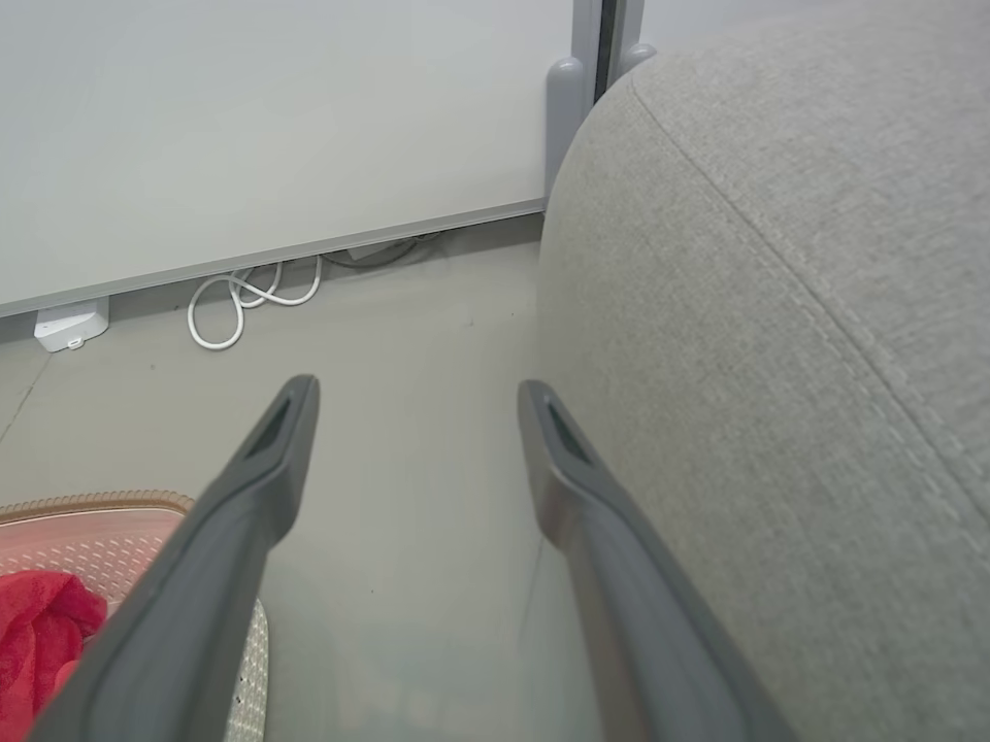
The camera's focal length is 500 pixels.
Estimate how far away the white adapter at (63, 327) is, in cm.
66.7
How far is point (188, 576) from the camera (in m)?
0.06
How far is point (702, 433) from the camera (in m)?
0.17
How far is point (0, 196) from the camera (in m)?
0.56
